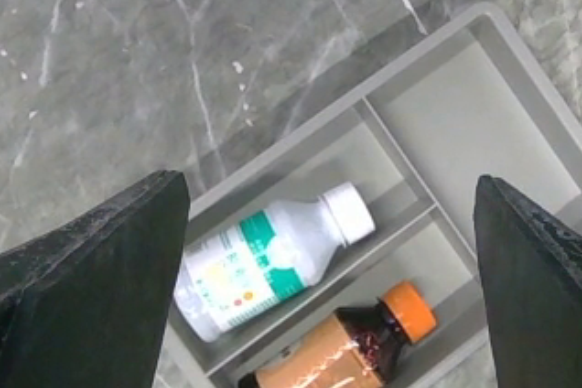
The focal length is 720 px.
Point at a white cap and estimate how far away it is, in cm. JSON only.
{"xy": [344, 204], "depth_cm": 35.5}
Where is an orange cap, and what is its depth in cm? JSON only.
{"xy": [409, 308], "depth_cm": 35.6}
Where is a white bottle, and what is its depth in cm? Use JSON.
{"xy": [271, 255], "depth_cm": 33.9}
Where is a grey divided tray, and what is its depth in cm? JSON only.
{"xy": [462, 108], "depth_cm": 40.5}
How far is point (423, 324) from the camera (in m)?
0.36
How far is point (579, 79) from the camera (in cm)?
41.8
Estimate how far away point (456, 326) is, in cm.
38.5
